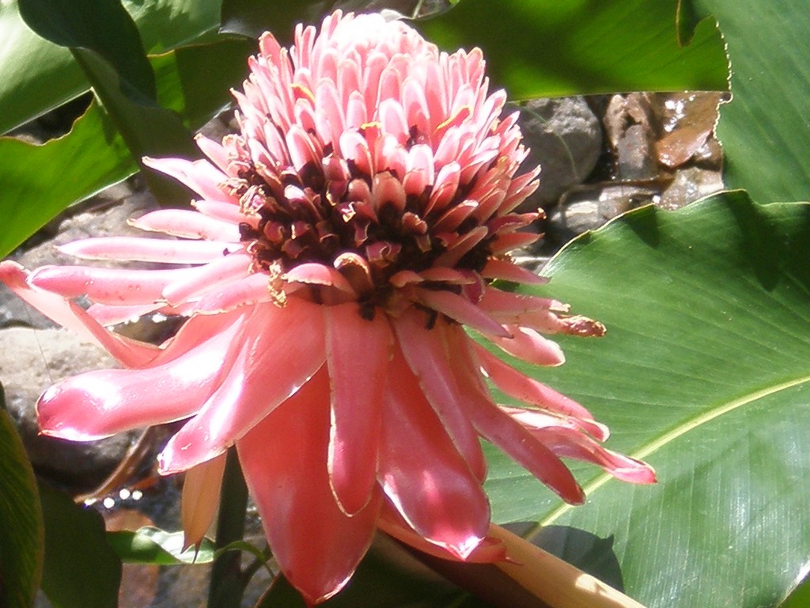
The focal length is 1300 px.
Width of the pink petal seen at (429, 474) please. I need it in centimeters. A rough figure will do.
2 cm

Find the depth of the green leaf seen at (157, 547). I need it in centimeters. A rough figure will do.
53 cm

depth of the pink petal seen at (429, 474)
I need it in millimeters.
353 mm

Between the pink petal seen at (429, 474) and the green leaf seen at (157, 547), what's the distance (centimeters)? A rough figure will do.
21 cm

